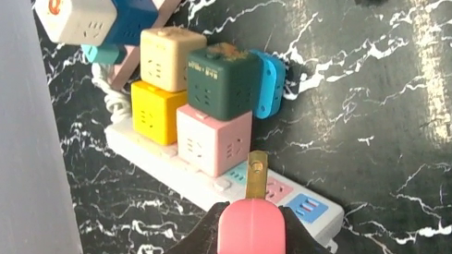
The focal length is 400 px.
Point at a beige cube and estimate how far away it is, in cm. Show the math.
Location: (169, 42)
Edge pixels: (154, 85), (178, 27)
Size in pixels = √((178 - 154)² + (85 - 27)²) = 63 px
Physical size ≈ 7.0 cm
Distance = focal length · physical size / size in pixels = 400 · 7.0 / 63 = 44.4 cm
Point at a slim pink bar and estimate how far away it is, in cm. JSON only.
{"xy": [250, 229], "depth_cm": 10.2}
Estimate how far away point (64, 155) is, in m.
0.72
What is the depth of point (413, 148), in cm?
36.0
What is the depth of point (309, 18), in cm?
40.2
